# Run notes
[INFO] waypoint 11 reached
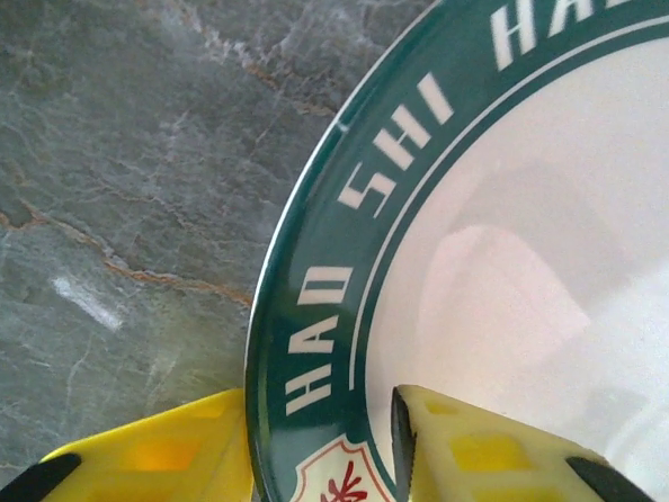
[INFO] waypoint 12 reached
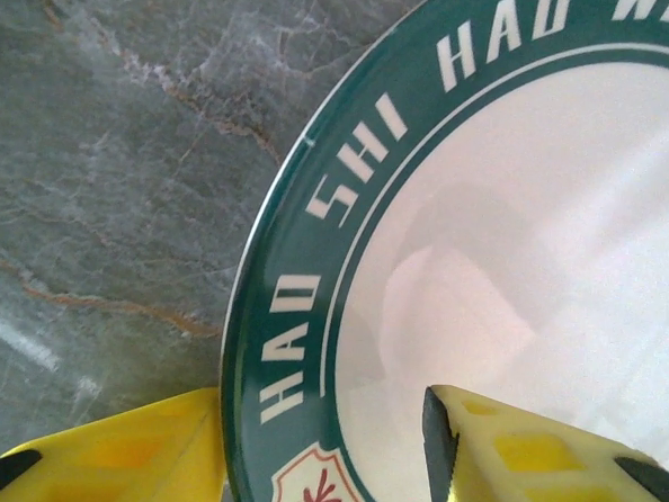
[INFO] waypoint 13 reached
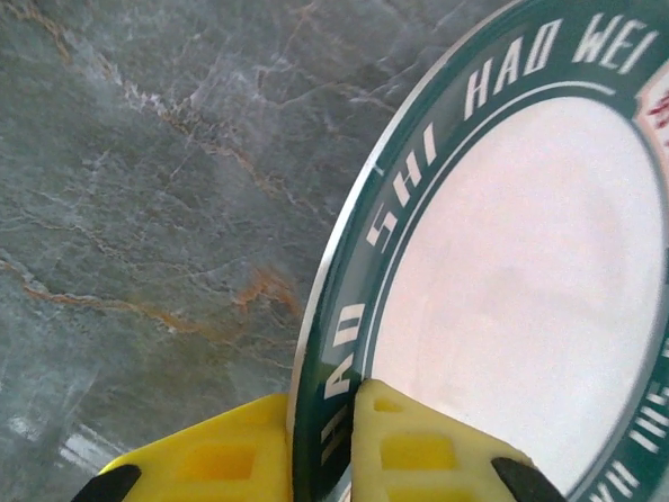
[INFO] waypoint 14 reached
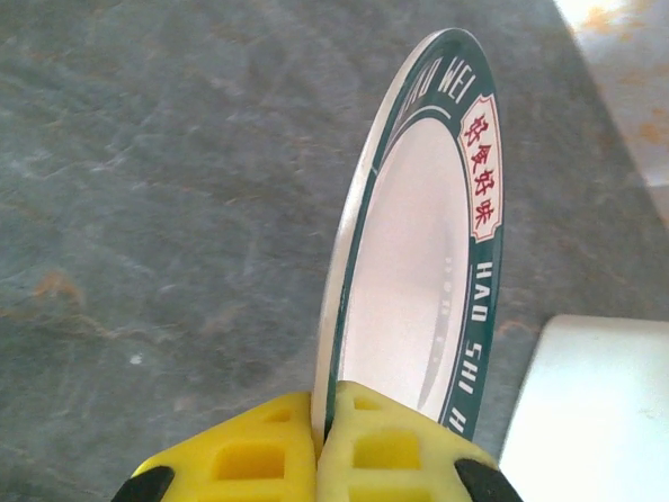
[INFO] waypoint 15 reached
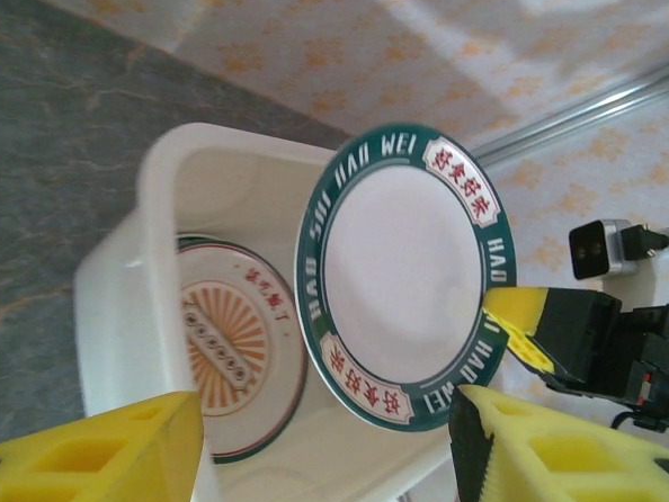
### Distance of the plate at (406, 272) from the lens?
11.2 in.

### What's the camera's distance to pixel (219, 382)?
13.9 in.

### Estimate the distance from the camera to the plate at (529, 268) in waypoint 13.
5.1 in.

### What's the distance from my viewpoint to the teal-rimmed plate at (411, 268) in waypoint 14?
6.8 in.

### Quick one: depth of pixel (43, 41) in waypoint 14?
7.0 in.

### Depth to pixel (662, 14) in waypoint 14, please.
14.8 in.

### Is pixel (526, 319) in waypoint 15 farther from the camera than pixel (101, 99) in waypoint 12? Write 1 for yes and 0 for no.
1

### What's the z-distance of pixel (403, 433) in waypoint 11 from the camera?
3.5 in.

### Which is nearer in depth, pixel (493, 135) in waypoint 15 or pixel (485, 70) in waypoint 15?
Pixel (485, 70) in waypoint 15.

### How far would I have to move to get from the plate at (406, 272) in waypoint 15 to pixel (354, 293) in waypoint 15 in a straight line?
1.9 in.

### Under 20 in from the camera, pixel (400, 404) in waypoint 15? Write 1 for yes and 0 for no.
1

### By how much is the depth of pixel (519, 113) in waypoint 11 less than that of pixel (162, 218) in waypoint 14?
4.7 in.

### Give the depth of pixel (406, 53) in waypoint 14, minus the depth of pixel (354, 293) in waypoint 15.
1.8 in.

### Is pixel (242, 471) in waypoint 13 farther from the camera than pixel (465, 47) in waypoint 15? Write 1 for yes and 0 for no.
0

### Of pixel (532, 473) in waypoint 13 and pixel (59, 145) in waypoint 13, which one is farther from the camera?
Pixel (59, 145) in waypoint 13.

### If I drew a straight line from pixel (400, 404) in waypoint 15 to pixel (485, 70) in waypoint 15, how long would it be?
19.3 in.

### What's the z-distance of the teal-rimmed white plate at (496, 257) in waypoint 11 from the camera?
3.9 in.

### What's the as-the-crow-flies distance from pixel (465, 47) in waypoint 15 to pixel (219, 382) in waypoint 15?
18.3 in.

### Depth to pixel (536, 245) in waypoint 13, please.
5.1 in.

